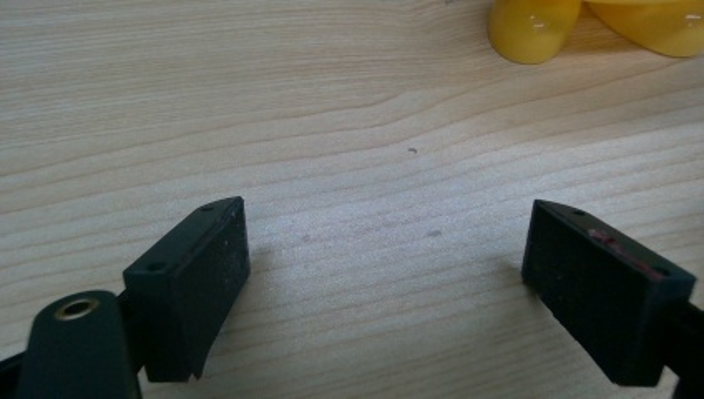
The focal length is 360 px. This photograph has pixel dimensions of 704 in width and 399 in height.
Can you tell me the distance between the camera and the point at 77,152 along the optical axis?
0.121m

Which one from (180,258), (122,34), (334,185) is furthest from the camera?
(122,34)

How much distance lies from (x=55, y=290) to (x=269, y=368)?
0.065 metres

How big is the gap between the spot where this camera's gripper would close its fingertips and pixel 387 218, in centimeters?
0.4

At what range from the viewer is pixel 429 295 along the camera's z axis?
9.9 centimetres

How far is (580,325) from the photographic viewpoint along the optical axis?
73 mm

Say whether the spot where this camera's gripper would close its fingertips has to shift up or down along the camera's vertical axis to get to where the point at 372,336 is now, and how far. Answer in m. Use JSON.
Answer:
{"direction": "down", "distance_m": 0.028}

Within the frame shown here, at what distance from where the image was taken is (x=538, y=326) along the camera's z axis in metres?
0.095

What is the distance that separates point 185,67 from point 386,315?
0.119 m

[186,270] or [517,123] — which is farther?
[517,123]

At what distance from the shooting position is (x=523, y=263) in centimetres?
10.1

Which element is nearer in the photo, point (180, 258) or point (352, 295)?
point (180, 258)

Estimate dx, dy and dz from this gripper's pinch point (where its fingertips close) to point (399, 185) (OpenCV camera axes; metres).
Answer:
(0.005, -0.012, 0.002)

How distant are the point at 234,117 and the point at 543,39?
0.119 meters

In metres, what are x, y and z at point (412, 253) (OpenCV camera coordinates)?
(0.017, 0.016, 0.105)

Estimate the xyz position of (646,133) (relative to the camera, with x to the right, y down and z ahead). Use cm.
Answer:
(10.4, -2.3, 12.6)

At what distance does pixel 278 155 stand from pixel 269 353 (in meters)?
0.061

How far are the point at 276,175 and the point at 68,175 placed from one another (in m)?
0.068

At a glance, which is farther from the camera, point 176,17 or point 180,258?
point 176,17

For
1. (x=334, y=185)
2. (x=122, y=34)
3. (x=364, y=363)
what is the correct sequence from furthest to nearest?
(x=122, y=34), (x=334, y=185), (x=364, y=363)

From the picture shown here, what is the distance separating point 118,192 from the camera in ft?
0.374

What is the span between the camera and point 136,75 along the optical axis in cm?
13.8

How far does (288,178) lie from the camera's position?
0.382 feet

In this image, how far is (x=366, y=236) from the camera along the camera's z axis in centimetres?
10.7

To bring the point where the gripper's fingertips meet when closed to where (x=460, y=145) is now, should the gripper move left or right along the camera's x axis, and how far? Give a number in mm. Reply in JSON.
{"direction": "right", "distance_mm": 28}

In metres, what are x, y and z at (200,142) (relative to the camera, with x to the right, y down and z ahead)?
(-0.052, -0.020, 0.123)

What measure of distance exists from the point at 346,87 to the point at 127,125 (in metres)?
0.079
